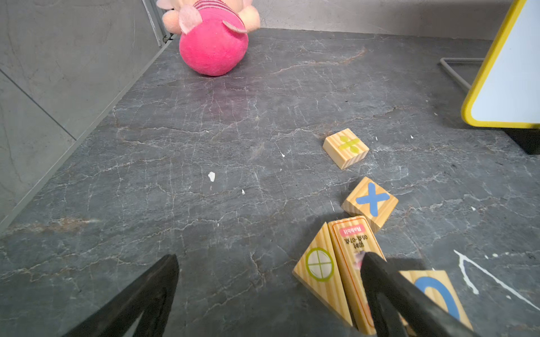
### Along the approach direction, how far must the gripper still advance to reach the block @ (344, 146)? No need to be exact.
102 mm

### In the camera on the hand, the block @ (344, 146) is how much up or down from the gripper center line? No need to be exact.
18 mm up

### Camera distance of the yellow-framed whiteboard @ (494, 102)? No need to be exact.
180 mm

### In this wrist-cam shot, is the block @ (344, 146) on the left or the right side of the fingers?
right

### How far must the arm move sideways so the gripper is aligned with the yellow-framed whiteboard? No need to be exact.
214 mm right

